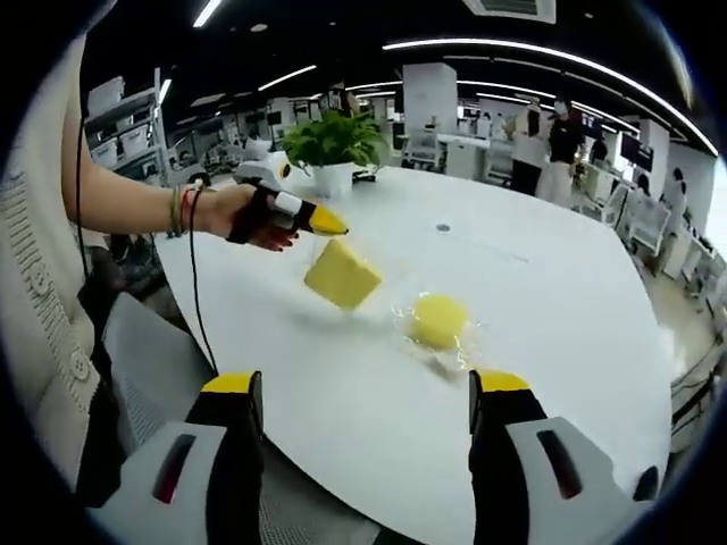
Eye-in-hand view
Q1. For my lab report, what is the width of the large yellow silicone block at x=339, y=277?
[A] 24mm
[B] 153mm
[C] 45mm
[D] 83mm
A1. D

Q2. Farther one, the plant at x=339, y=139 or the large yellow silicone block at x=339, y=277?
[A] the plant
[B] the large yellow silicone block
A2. A

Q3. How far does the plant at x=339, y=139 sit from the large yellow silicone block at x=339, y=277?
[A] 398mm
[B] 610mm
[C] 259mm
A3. B

